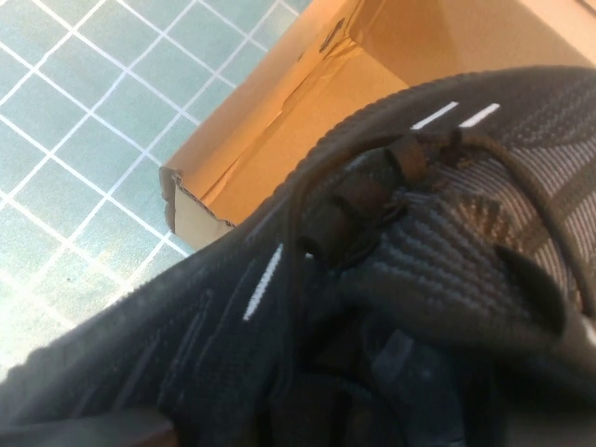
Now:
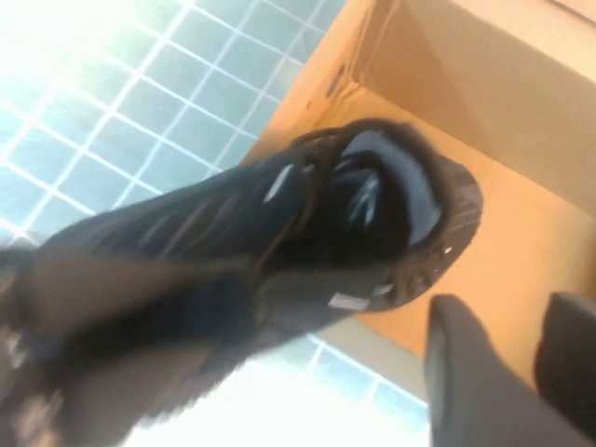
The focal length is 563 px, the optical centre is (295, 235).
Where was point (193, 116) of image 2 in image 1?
[166, 50]
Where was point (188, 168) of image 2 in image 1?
[153, 108]
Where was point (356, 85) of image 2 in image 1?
[352, 43]
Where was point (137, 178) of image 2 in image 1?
[93, 110]
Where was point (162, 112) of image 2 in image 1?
[132, 40]
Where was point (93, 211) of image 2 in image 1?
[38, 141]
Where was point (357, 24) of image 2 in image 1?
out of view
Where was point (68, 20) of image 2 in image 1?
out of view
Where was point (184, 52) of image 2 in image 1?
out of view
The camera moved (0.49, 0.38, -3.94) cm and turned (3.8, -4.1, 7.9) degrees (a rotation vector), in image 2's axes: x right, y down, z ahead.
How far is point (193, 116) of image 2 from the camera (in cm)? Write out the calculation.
Match in image 1: (166, 50)
Lens distortion: small
With the camera's turn undone = (166, 50) rotated by (-3.8, 4.1, -7.9) degrees = (189, 109)
Parallax in y = 109 - 116 = -7 px, too small to triangulate
Estimated depth ≈ 49.2 cm
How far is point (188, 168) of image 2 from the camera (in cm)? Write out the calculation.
Match in image 1: (153, 108)
Lens distortion: small
With the camera's turn undone = (153, 108) rotated by (-3.8, 4.1, -7.9) degrees = (183, 166)
Parallax in x = 183 - 188 = -5 px, too small to triangulate
Estimated depth ≈ 47.7 cm
